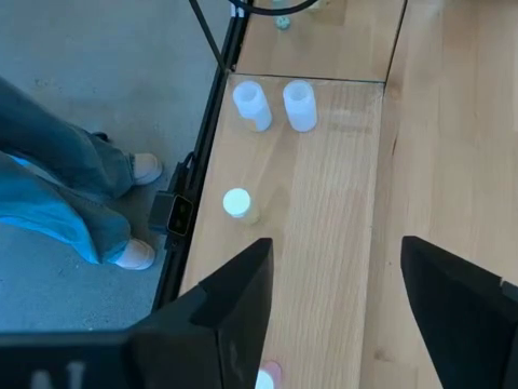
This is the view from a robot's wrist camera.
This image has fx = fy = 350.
the small white-capped bottle seen at [248, 93] width estimate (centimeters) ... 3.2
distance from camera to the small white-capped bottle seen at [248, 93] (centimeters) ... 36.6
